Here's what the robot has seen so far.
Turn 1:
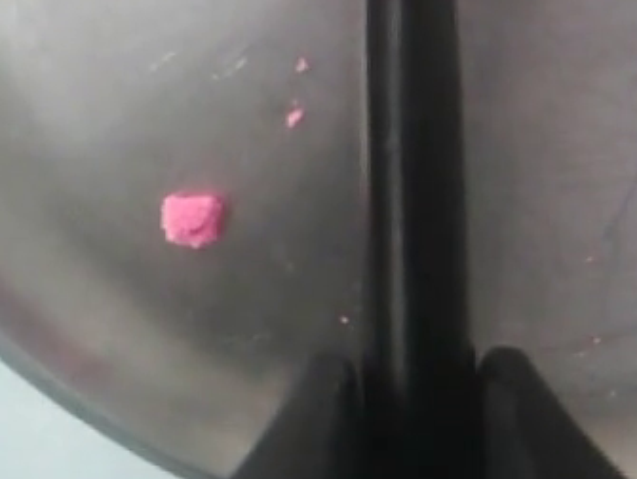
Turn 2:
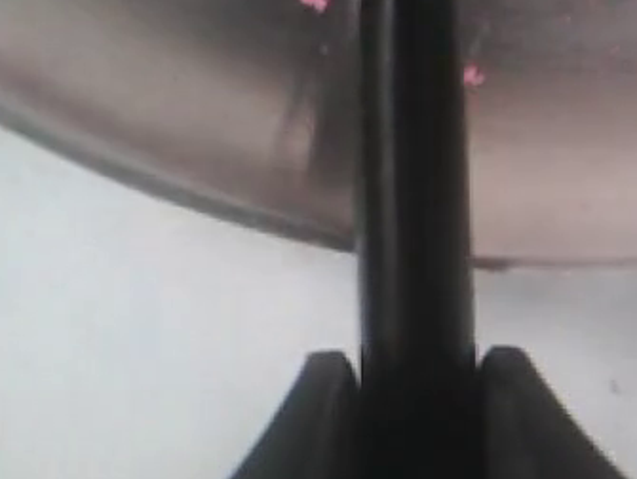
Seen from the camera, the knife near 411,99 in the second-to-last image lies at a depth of 0.124 m.
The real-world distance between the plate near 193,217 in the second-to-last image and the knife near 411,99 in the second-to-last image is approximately 0.045 m.
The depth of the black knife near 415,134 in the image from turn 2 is 0.112 m.
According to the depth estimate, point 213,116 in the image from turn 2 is 0.138 m from the camera.
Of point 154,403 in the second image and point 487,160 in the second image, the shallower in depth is point 487,160 in the second image.
